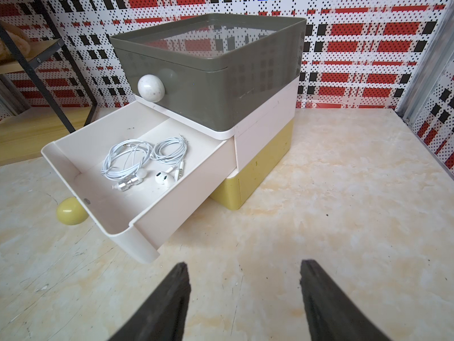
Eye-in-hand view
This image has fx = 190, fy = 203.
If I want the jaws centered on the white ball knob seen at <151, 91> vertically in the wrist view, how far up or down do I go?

6.3 cm up

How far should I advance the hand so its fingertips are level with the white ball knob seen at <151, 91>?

16.9 cm

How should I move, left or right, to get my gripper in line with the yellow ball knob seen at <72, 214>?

Left

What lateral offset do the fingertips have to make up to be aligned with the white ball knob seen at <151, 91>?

10.7 cm to the left

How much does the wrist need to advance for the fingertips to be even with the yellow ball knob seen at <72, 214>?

9.6 cm

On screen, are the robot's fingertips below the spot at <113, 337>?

No

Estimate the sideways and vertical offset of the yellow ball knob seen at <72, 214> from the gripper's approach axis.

18.4 cm to the left, then 4.4 cm down

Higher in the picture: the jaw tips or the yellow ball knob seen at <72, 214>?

The yellow ball knob seen at <72, 214>

